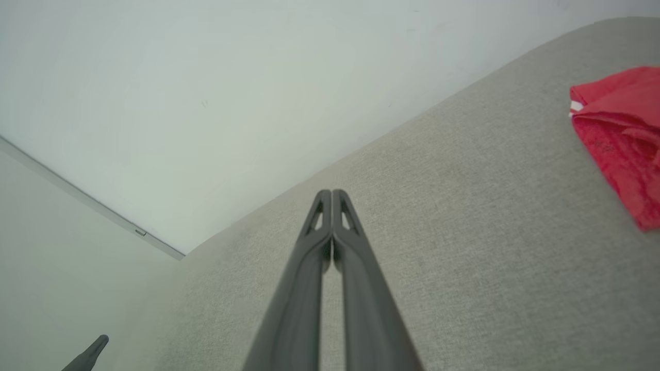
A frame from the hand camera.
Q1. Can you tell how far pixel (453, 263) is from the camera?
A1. Roughly 210 mm.

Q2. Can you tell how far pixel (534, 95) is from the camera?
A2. Roughly 290 mm.

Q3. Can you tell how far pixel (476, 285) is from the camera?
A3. Roughly 190 mm.

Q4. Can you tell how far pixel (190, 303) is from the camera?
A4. Roughly 456 mm.

